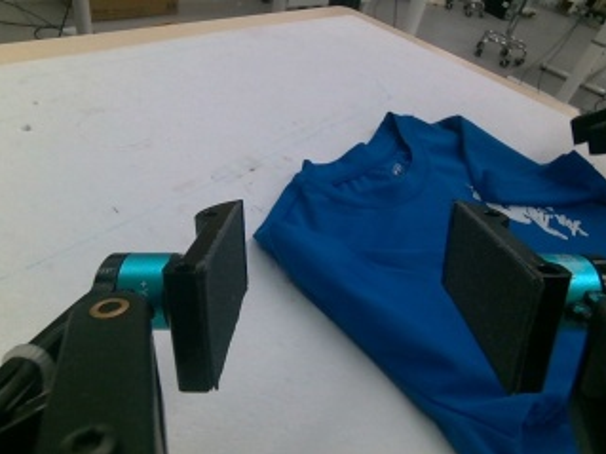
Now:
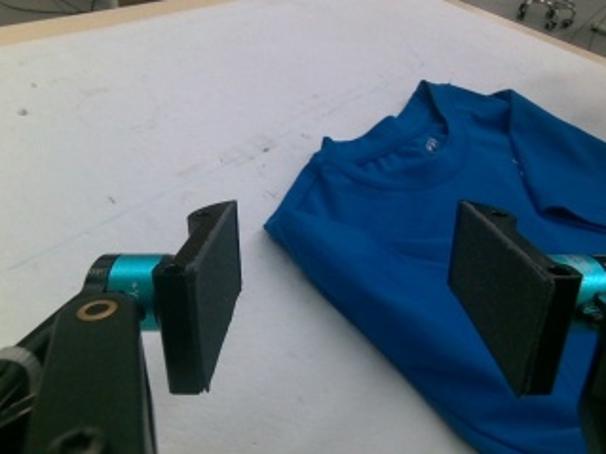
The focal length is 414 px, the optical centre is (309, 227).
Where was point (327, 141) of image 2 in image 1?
[307, 163]
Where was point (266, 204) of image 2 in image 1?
[254, 217]
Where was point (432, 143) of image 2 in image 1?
[397, 168]
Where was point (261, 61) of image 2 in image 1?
[245, 89]
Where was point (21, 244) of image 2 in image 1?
[35, 246]
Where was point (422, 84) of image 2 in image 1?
[389, 115]
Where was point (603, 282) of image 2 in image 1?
on the gripper
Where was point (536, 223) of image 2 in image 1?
hidden
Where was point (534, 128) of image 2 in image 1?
[484, 157]
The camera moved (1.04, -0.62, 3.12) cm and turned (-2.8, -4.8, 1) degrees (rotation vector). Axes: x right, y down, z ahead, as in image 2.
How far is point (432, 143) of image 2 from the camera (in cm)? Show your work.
Same point in image 1: (397, 168)
Lens distortion: small
Without the rotation = (397, 168) rotated by (2.8, 4.8, -1) degrees = (434, 144)
Parallax in x = 434 - 432 = 2 px, too small to triangulate
Depth ≈ 28.3 cm
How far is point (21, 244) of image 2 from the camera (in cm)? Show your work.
Same point in image 1: (35, 246)
Lens distortion: small
Without the rotation = (35, 246) rotated by (2.8, 4.8, -1) degrees = (83, 230)
Parallax in x = 83 - 21 = 62 px
Pixels from centre = 83 - 309 = -226 px
Depth = (focal length · move right - pixels from centre · move ahead) / parallax = (414 · 1.04 - (-226) · 3.12) / 62 = (430.56 - (-705.12)) / 62 = 1135.68 / 62 = 18.3 cm
